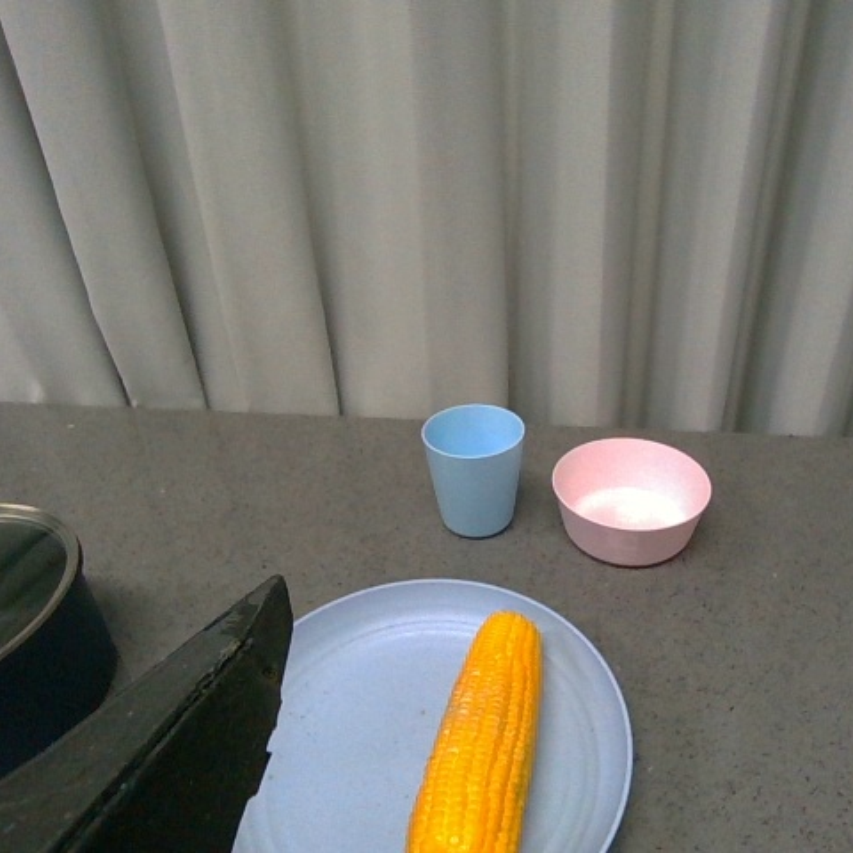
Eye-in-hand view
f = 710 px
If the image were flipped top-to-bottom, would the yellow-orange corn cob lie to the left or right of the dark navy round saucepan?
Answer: right
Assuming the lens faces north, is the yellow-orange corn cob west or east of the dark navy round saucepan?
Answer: east
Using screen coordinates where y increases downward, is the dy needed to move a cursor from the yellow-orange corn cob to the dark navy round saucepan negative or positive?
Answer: negative
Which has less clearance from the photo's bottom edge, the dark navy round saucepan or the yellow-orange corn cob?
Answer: the yellow-orange corn cob
